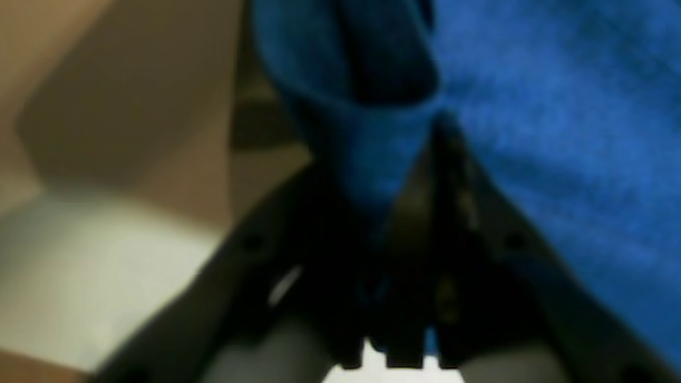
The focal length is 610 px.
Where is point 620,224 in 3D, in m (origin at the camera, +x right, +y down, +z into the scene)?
(0.077, 0.009, 0.161)

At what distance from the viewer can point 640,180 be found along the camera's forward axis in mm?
163

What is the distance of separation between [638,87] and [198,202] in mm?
121

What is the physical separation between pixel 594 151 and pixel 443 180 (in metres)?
0.08

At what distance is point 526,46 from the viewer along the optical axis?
5.96 inches

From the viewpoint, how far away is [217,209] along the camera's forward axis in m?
0.15

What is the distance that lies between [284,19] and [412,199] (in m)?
0.05

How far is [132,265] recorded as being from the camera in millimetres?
149

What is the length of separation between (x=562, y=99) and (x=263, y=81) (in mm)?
77

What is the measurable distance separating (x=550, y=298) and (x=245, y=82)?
101 mm

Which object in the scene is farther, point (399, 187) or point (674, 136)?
point (674, 136)

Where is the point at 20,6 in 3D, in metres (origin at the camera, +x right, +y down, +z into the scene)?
(-0.069, -0.040, 0.137)

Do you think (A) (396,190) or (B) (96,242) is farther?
(B) (96,242)

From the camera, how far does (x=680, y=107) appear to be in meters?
0.17

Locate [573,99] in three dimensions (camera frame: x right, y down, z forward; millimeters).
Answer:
(62, -24, 156)

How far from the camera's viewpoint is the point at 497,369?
82 mm

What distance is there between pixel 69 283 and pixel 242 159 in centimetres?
4.8

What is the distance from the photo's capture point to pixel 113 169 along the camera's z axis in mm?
146

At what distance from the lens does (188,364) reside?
2.64 inches

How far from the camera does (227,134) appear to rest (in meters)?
0.15
